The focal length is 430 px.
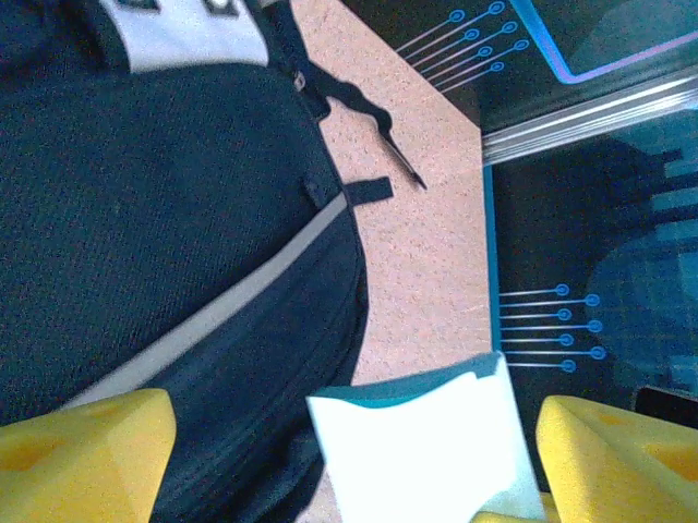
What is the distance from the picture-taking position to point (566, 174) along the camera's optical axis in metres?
0.66

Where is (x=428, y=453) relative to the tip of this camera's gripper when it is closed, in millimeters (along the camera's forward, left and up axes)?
(55, -26, -33)

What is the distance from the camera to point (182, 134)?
197 millimetres

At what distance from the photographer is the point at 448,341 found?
1.757 ft

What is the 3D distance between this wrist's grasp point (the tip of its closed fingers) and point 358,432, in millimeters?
66

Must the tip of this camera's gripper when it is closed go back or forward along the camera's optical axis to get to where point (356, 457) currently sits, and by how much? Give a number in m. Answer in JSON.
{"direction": "forward", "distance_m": 0.063}

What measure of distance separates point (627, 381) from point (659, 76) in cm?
40.9

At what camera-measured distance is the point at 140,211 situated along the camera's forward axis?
0.571 feet

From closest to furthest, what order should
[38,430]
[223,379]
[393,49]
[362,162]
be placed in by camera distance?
[38,430], [223,379], [362,162], [393,49]

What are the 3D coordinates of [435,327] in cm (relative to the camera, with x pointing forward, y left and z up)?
(51.5, -10.5, -8.1)

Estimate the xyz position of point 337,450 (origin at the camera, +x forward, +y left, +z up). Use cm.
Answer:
(16.0, 0.4, -7.2)

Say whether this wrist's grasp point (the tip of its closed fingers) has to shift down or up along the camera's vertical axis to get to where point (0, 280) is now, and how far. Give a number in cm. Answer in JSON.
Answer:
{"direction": "up", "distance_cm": 2.8}

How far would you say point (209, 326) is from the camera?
0.598ft

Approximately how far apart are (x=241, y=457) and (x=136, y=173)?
14.3cm

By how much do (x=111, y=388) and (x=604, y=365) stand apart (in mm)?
615

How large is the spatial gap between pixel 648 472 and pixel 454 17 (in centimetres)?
52.7

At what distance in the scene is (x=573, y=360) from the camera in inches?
23.72

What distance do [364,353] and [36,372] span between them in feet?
0.99

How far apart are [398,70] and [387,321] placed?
0.32 m

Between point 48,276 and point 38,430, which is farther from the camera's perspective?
point 48,276

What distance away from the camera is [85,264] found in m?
0.15

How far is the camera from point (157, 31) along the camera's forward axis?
204 millimetres

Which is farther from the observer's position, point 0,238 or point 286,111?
point 286,111

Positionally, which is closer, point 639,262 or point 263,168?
point 263,168

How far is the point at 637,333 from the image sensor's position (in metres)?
0.56

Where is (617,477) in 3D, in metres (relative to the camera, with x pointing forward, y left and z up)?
(0.066, -0.043, -0.034)

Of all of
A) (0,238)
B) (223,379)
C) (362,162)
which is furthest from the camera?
(362,162)
